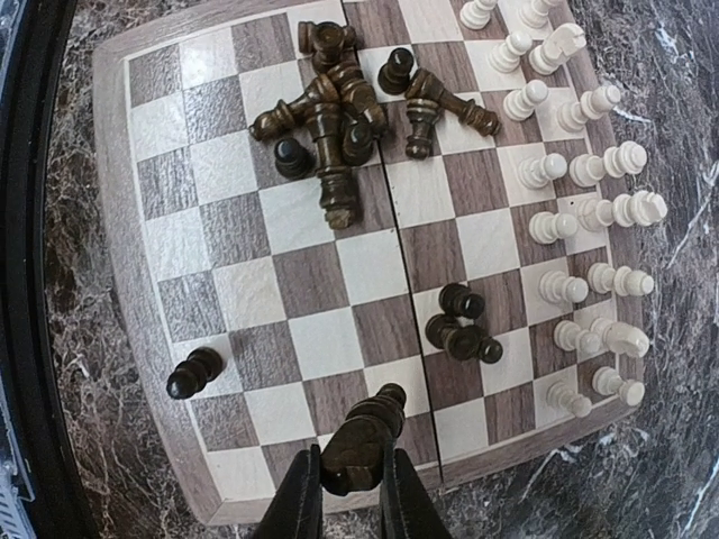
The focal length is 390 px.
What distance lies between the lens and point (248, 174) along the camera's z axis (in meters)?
0.171

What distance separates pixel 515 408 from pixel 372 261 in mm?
110

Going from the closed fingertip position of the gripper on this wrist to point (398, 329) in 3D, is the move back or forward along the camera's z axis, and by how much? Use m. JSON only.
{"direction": "forward", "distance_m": 0.084}

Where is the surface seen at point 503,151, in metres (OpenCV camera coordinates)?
(0.078, -0.060, 0.176)

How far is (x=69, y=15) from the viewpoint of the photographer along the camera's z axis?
0.180 m

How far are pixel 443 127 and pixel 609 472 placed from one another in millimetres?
275

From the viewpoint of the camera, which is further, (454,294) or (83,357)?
(83,357)

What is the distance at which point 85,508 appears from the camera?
20.1 cm

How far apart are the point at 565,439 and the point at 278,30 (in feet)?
0.904

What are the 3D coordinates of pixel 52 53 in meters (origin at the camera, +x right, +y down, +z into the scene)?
(-0.205, -0.150, 0.182)

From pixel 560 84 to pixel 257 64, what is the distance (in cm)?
16.3

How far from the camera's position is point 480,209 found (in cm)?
17.7

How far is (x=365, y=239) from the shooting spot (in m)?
0.175

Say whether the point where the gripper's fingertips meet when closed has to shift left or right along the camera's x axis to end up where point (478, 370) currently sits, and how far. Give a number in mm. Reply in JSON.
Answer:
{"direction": "right", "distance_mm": 64}

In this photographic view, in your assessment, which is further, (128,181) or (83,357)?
(83,357)

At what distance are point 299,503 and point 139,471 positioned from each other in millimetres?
201

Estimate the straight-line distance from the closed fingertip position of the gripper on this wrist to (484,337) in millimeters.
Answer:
91

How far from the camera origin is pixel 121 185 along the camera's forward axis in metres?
0.168

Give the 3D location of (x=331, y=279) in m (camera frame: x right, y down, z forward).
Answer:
(-0.008, 0.004, 0.175)

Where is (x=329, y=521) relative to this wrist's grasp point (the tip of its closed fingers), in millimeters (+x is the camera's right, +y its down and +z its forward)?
(-13, 108, 116)

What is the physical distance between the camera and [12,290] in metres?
0.190

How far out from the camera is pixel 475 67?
0.567 feet

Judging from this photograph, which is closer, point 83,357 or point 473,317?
point 473,317

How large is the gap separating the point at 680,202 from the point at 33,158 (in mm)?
455

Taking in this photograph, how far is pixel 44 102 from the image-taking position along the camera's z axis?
0.184 metres
